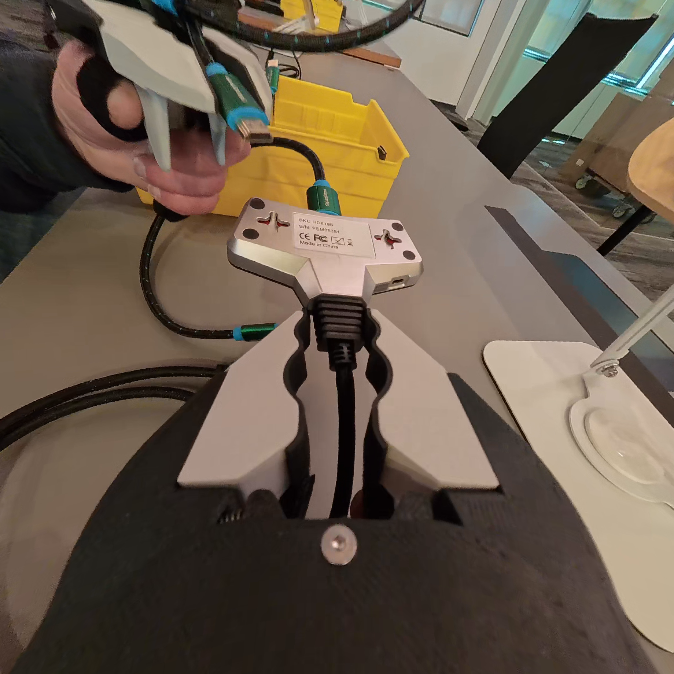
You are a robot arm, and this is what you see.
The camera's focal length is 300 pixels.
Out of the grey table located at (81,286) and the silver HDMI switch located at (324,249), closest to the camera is the silver HDMI switch.
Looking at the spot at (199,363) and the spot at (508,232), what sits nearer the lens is the spot at (199,363).
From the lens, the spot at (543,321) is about 35.1 centimeters away.
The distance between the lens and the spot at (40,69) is 20.2 centimeters.
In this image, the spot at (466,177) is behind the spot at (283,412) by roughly 55.1 centimeters.
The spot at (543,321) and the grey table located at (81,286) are 46.8 centimeters apart.
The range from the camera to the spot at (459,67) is 418.1 centimeters.
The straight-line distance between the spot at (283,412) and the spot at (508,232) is 54.5 centimeters.
